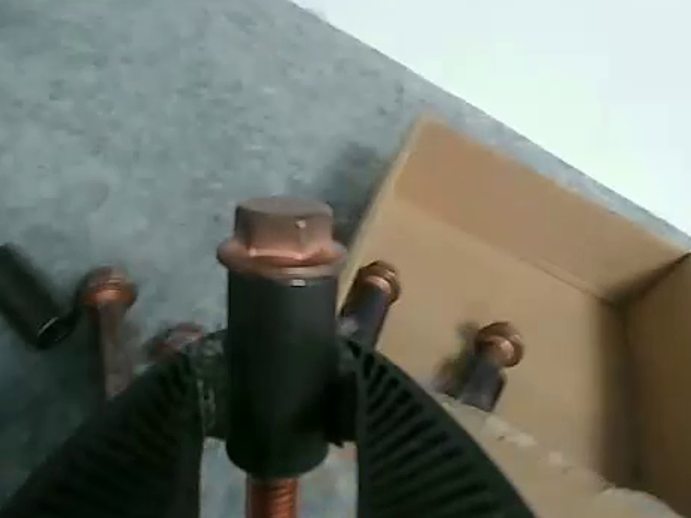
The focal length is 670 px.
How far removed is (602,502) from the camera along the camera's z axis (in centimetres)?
20.6

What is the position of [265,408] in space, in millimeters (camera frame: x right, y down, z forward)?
(-13, 24, 109)

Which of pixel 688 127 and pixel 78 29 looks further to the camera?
pixel 688 127

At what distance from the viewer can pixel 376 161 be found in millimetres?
392

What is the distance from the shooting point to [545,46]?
41.5 centimetres

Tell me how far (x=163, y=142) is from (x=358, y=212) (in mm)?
105

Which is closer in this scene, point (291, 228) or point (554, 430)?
point (291, 228)

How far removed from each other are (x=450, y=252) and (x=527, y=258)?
39mm

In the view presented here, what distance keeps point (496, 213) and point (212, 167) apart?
143mm

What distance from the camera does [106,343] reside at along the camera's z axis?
22.4cm

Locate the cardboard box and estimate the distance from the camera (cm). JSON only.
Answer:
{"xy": [597, 313], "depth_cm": 35.5}

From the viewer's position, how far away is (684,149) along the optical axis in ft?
1.37

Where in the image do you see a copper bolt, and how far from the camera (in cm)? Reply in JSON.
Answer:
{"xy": [282, 232], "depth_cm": 10.6}

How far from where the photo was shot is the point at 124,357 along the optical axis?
0.736 ft

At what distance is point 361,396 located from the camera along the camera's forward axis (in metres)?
0.11

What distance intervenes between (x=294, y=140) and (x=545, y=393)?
0.18m

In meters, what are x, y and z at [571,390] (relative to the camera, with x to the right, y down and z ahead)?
(0.101, 0.059, 0.311)

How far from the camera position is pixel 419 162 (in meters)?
0.33

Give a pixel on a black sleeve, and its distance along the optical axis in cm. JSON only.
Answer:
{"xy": [280, 338], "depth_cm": 10.7}

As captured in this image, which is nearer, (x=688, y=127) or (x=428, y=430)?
(x=428, y=430)
